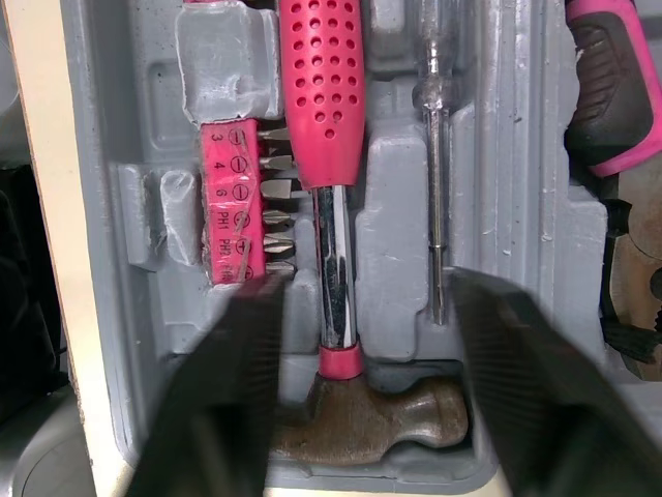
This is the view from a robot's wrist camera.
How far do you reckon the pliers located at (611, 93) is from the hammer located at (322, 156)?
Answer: Approx. 7.4cm.
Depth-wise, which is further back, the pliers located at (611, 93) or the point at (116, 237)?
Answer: The point at (116, 237).
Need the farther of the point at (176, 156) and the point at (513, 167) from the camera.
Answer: The point at (176, 156).
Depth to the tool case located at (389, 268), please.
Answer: Approx. 11.4cm.
